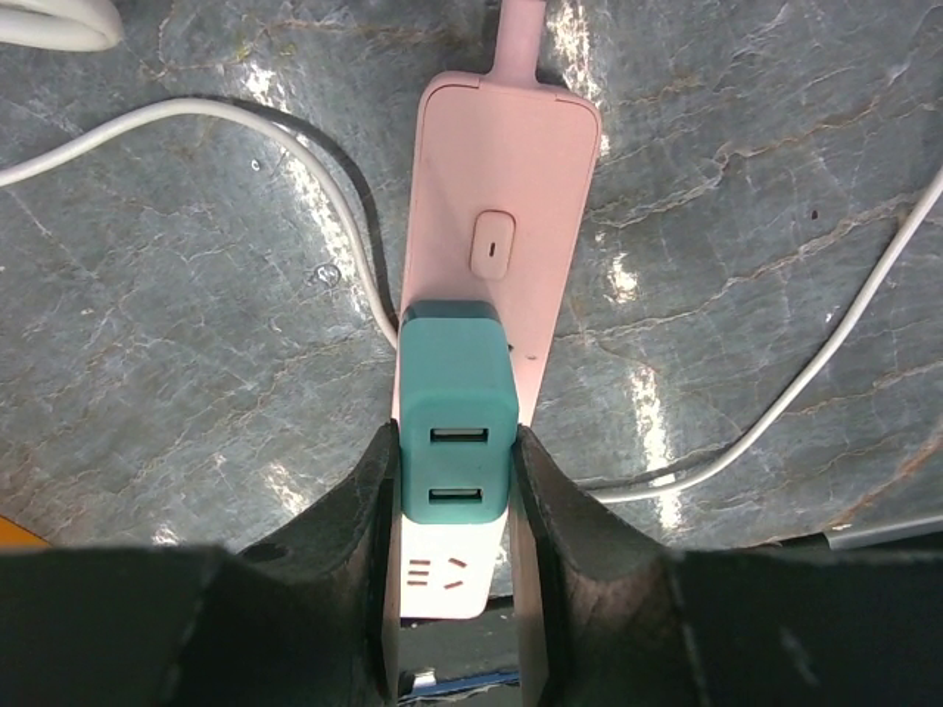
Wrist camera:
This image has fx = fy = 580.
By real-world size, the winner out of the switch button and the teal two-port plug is the teal two-port plug.
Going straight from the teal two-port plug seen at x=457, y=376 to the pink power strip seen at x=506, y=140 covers 6 cm.
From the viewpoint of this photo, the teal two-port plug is 13 cm away.
